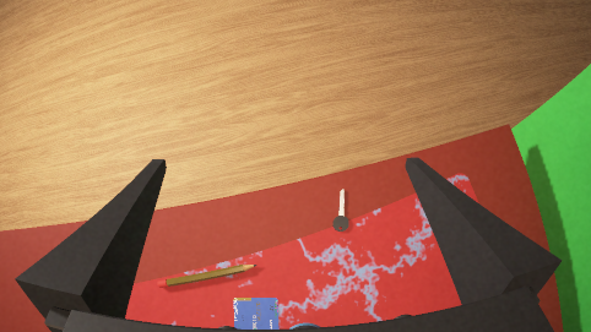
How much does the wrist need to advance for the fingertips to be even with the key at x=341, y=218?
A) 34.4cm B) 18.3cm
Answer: B
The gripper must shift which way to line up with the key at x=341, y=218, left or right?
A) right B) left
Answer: A
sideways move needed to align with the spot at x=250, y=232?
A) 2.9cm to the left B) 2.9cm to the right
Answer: A
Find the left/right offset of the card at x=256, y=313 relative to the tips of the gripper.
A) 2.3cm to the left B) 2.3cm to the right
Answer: A
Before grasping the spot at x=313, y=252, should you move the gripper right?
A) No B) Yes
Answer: B
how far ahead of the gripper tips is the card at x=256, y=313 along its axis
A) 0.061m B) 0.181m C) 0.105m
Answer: C
